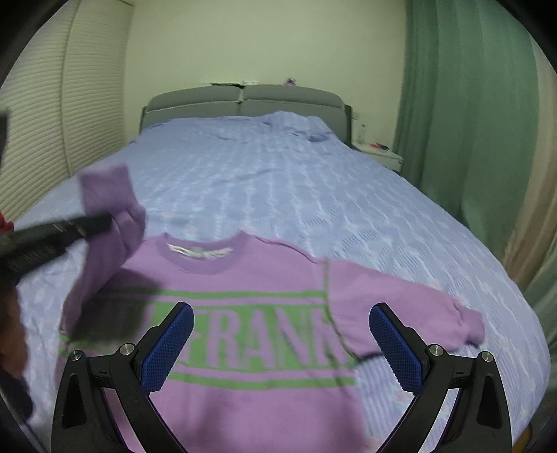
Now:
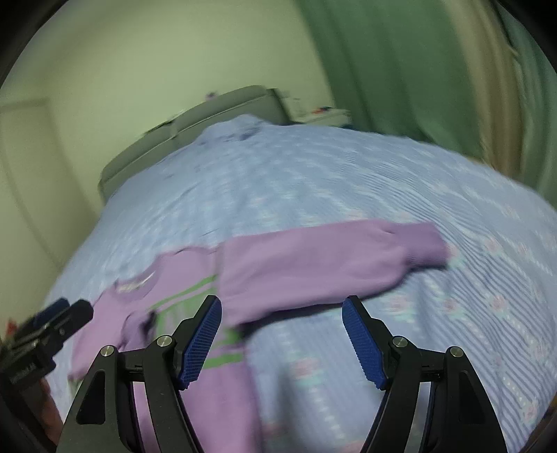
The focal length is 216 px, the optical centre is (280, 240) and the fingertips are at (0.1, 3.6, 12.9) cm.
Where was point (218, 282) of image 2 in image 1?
[330, 301]
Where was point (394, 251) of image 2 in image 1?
[464, 327]
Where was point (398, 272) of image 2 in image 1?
[461, 341]
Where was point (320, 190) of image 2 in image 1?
[410, 248]
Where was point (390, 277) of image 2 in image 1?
[456, 343]
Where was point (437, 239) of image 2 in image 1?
[482, 327]
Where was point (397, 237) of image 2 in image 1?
[461, 316]
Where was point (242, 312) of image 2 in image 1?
[360, 340]
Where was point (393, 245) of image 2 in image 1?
[460, 321]
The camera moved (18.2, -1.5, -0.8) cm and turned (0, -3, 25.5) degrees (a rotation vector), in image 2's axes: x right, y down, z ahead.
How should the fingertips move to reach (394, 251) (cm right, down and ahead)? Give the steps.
Match in image 1: (464, 327)
Lens distortion: too large to triangulate
Estimated depth ≈ 20.1 cm
Right of the camera ≈ 11.8 cm
Down from the camera ≈ 1.1 cm
Offset = (right, down, depth) − fingertips = (11.8, 1.1, 20.1) − (0.1, 3.6, 12.9) = (11.7, -2.5, 7.2) cm
Between the fingers? no
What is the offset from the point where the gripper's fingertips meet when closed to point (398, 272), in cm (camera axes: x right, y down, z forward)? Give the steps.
Match in image 1: (461, 341)
Lens distortion: too large to triangulate
Estimated depth ≈ 18.7 cm
Right of the camera ≈ 11.5 cm
Down from the camera ≈ 3.1 cm
Offset = (right, down, depth) − fingertips = (11.5, 3.1, 18.7) − (0.1, 3.6, 12.9) = (11.4, -0.5, 5.8) cm
Between the fingers? no
